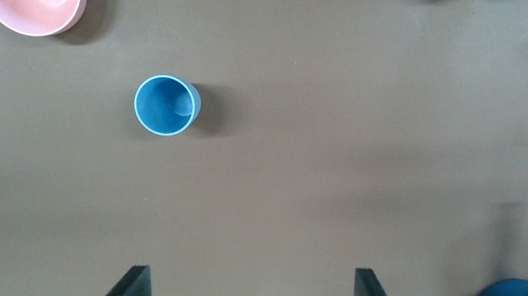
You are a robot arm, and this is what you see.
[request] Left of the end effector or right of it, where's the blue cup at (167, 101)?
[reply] The blue cup at (167, 101)? left.
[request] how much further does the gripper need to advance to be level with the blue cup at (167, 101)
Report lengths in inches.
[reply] Still 15.6 inches.
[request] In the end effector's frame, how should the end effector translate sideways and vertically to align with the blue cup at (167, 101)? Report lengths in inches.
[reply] You'd move 6.3 inches to the left and 3.6 inches up.
